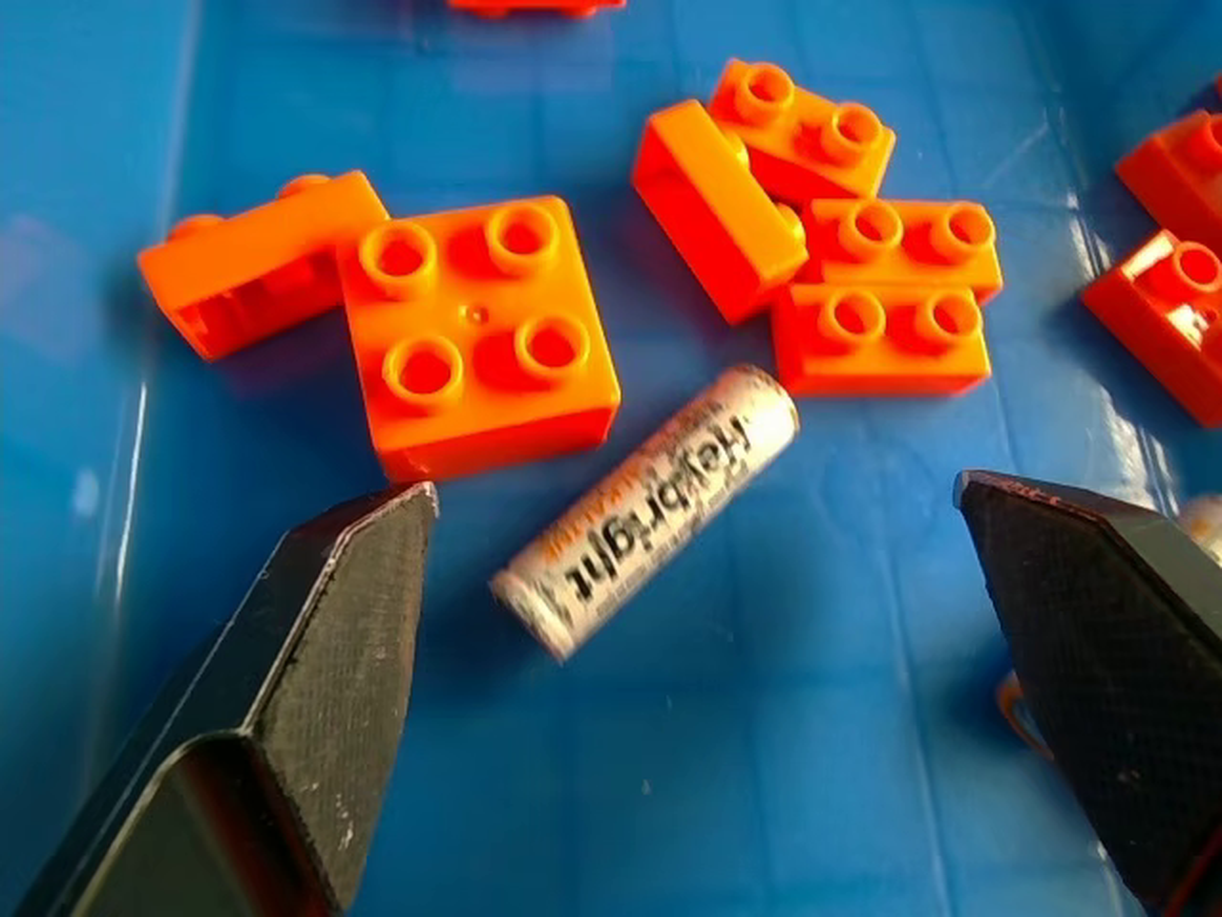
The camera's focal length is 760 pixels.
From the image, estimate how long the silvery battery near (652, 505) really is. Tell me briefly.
Somewhere around 1.9 inches.
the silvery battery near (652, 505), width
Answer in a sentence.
My estimate is 0.5 inches.
